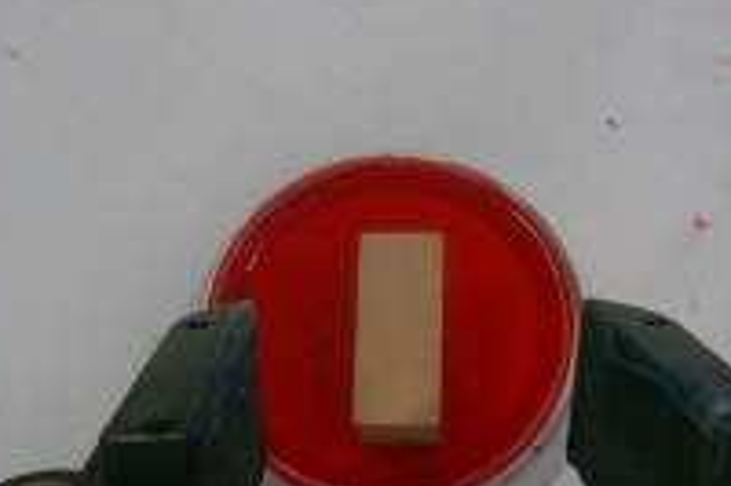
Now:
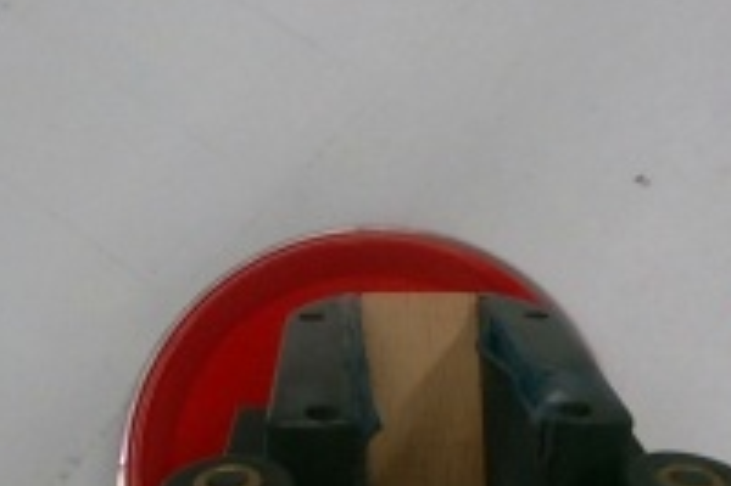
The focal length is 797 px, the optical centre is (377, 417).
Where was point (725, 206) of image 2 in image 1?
[678, 144]
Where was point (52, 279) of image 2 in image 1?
[137, 196]
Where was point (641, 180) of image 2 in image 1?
[612, 122]
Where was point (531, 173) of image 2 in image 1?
[524, 116]
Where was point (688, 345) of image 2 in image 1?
[644, 253]
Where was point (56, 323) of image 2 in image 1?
[140, 231]
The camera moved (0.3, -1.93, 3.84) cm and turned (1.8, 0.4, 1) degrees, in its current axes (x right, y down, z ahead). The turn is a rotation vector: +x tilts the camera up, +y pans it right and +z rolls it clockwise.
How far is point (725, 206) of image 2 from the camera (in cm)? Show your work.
Match in image 1: (678, 144)
Lens distortion: small
Without the rotation = (678, 144) rotated by (-1.8, -0.4, -1) degrees = (664, 167)
Shift in x = 664 − 725 = -61 px
Pixels from centre = 664 − 377 = 287 px
Depth = (focal length × move right − pixels from centre × move ahead) ÷ shift = (797 × 0.3 − 287 × 3.84) ÷ (-61) = (239.1 − 1102.08) ÷ (-61) = -862.98 ÷ (-61) = 14.1 cm
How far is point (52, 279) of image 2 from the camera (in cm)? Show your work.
Match in image 1: (137, 196)
Lens distortion: small
Without the rotation = (137, 196) rotated by (-1.8, -0.4, -1) degrees = (129, 227)
Shift in x = 129 − 52 = 77 px
Pixels from centre = 129 − 377 = -248 px
Depth = (focal length × move right − pixels from centre × move ahead) ÷ shift = (797 × 0.3 − (-248) × 3.84) ÷ 77 = (239.1 − (-952.32)) ÷ 77 = 1191.42 ÷ 77 = 15.5 cm
